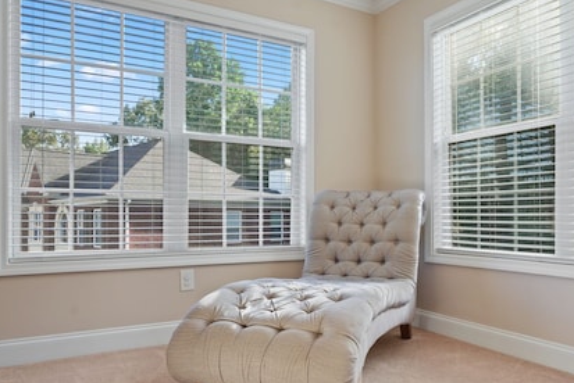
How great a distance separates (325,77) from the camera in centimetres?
367

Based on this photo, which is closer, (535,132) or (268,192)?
(535,132)

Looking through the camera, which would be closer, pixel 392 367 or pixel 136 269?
pixel 392 367

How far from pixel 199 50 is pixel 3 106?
121 centimetres

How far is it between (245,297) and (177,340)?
352 mm

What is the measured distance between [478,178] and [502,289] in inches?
29.0

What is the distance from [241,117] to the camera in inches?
133

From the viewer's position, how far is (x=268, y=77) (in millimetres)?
3500

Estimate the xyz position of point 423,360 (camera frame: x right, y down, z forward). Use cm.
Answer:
(78, 97, 254)

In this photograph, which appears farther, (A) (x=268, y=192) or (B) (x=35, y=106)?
(A) (x=268, y=192)

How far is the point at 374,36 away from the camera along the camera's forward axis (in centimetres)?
391

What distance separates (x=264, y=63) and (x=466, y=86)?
1.44m

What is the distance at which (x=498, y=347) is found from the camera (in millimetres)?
2689

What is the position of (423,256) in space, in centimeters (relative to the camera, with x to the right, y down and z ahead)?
(100, 48, 331)

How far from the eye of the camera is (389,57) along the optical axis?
3736 mm

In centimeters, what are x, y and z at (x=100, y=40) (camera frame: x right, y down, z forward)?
(-112, -91, 299)

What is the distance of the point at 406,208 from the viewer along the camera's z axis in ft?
9.79

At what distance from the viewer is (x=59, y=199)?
9.35 ft

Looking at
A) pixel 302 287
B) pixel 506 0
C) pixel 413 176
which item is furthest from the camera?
pixel 413 176

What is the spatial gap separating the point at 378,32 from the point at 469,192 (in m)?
1.62

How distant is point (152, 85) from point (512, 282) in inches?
101

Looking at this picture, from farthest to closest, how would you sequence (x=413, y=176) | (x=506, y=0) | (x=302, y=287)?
(x=413, y=176)
(x=506, y=0)
(x=302, y=287)

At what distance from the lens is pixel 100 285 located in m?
2.89
